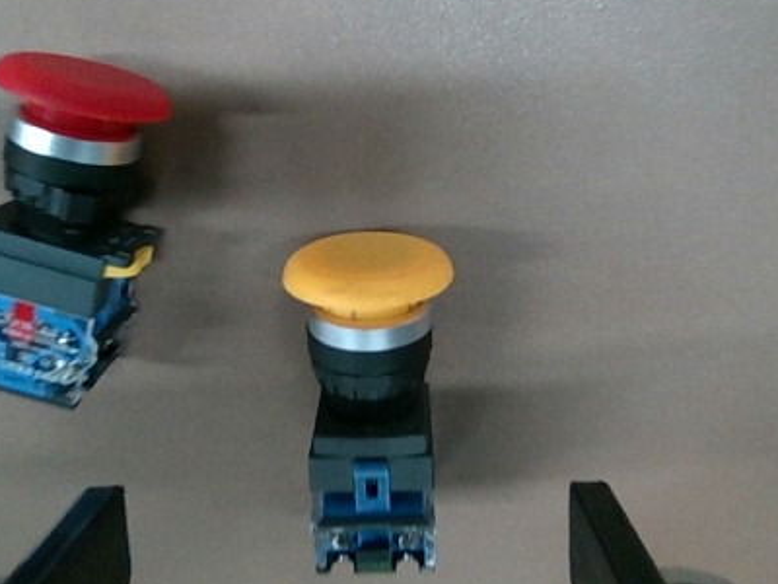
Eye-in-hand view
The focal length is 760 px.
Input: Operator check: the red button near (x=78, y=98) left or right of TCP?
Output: left
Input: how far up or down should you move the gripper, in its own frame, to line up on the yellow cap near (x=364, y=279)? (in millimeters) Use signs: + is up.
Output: 46
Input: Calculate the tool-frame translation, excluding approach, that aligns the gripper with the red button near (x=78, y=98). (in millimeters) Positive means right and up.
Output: (-58, 86)
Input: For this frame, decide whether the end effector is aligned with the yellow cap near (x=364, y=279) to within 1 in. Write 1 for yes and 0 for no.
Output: 0
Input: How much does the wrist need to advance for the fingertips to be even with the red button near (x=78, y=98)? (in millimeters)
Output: 8
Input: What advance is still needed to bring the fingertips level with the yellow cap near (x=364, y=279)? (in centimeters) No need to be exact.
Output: 1
